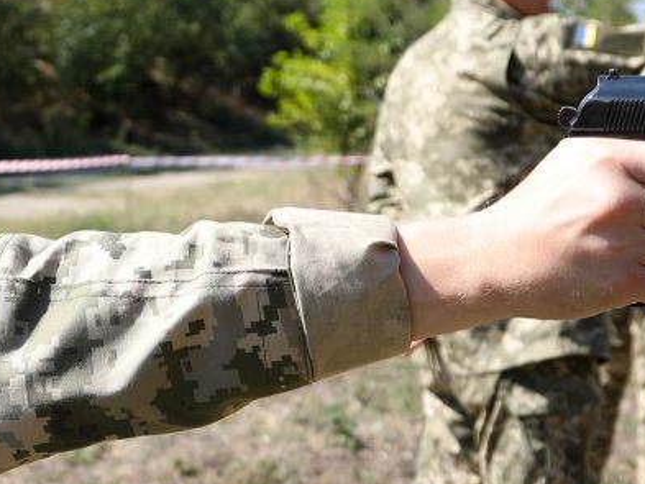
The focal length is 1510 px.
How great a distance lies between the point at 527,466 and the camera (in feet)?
13.0

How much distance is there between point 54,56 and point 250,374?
30817 mm

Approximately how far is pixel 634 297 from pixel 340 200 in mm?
13351

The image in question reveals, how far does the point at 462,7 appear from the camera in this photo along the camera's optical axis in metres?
4.30

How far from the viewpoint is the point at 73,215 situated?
15.9 metres

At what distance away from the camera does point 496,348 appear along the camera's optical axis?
397cm

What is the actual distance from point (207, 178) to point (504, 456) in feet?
60.3

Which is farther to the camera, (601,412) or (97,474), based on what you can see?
(97,474)

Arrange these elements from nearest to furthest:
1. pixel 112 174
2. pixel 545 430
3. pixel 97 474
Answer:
pixel 545 430, pixel 97 474, pixel 112 174

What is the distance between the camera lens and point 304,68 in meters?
14.0

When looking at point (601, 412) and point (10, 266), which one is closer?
point (10, 266)

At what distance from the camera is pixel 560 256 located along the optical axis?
4.08ft

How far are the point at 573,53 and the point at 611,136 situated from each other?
2.41m

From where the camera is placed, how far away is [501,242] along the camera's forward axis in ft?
4.10

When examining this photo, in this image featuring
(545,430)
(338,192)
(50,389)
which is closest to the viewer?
(50,389)

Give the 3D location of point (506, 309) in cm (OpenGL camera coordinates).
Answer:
(15, -5, -125)

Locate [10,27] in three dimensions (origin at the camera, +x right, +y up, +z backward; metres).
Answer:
(-6.12, 4.23, -29.41)

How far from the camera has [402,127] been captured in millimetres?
4380

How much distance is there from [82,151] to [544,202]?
2844 centimetres

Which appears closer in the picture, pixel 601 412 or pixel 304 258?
pixel 304 258

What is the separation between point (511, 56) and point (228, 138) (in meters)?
30.4

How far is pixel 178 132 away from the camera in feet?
111

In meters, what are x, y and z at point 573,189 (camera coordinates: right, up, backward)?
(0.20, 0.04, -1.27)
